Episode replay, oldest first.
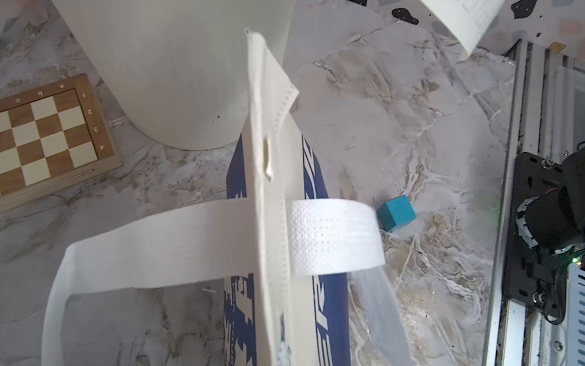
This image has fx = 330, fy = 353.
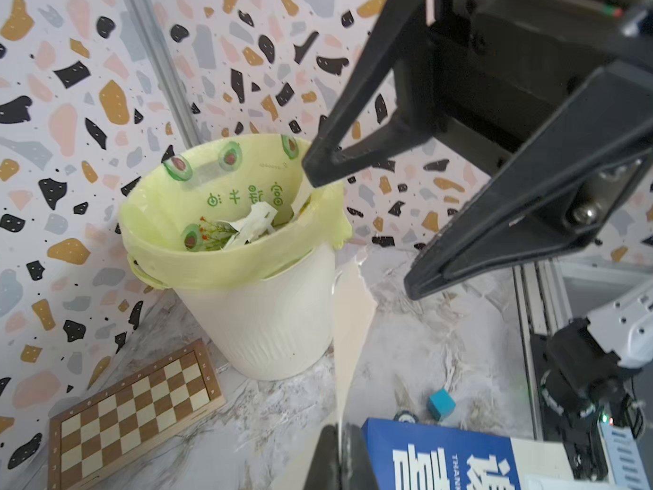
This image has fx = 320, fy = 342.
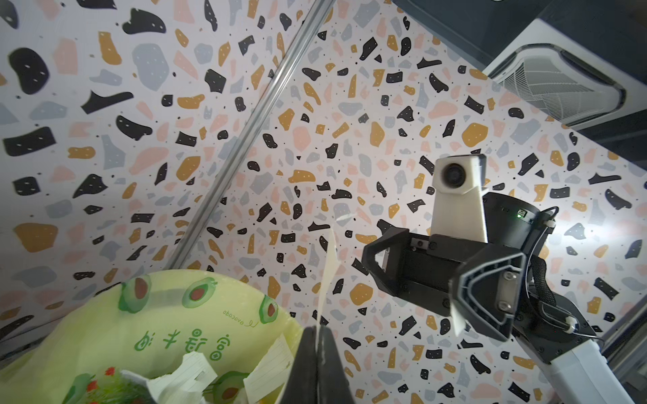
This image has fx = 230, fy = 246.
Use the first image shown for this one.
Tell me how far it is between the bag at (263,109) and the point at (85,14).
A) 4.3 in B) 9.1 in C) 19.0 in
B) 9.1 in
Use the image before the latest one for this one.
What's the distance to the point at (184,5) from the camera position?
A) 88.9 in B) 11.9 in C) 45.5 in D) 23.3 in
D) 23.3 in
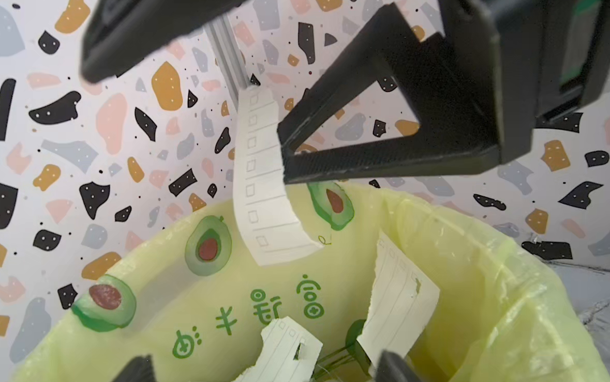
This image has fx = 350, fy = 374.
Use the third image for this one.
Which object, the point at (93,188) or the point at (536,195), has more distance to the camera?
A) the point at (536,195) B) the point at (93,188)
A) the point at (536,195)
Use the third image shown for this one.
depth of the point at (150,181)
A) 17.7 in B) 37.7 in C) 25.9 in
A) 17.7 in
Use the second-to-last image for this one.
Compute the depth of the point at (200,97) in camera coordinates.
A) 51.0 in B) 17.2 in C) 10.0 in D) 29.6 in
B) 17.2 in
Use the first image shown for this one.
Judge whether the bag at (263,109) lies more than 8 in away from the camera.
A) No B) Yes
A) No
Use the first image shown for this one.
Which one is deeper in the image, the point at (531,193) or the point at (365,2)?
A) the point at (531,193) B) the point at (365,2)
B) the point at (365,2)
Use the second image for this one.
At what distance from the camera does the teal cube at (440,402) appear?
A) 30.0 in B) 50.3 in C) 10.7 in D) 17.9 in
D) 17.9 in
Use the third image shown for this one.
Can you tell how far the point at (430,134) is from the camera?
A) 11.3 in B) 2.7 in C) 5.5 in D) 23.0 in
D) 23.0 in
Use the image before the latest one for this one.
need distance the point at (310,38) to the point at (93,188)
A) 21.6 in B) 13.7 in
A) 21.6 in
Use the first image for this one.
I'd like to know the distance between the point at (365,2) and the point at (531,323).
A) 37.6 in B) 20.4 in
B) 20.4 in
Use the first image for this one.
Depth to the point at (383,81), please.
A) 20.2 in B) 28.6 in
A) 20.2 in
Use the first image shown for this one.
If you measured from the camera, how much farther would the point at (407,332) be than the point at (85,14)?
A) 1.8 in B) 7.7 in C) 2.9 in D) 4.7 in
D) 4.7 in
